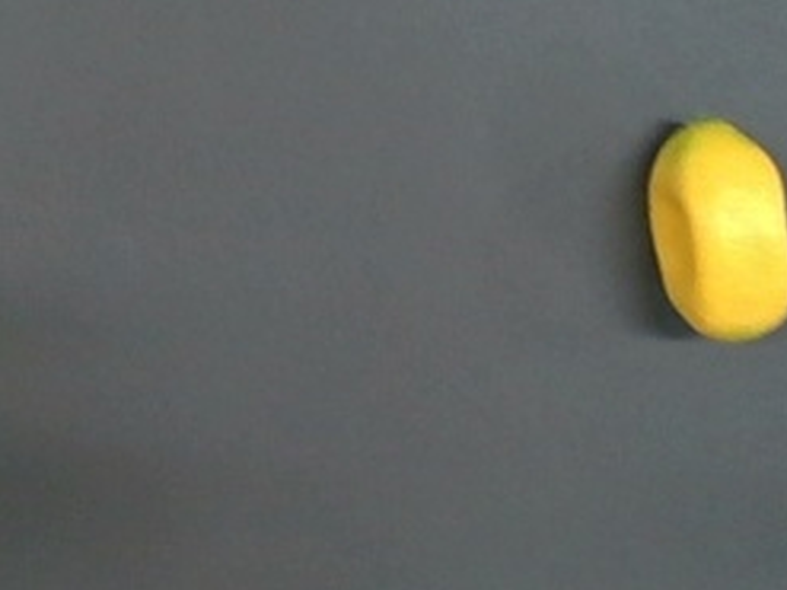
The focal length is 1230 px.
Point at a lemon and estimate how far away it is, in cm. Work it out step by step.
Position in the image: (718, 186)
Edges: (704, 119), (738, 339)
Size in the image = sqrt((738 - 704)^2 + (339 - 119)^2) = 223 px
Actual size ≈ 8.4 cm
Depth = focal length * actual size / size in the image = 1230 * 8.4 / 223 = 46.3 cm
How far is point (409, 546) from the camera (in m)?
0.538
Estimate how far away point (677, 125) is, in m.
0.485
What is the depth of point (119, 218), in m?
0.499
